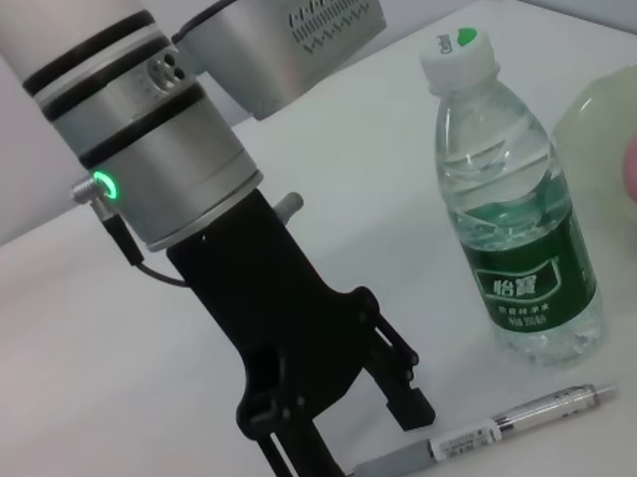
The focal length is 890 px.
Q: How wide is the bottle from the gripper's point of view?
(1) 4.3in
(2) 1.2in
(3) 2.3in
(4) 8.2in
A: (3) 2.3in
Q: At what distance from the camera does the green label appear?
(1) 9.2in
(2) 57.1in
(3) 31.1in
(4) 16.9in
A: (4) 16.9in
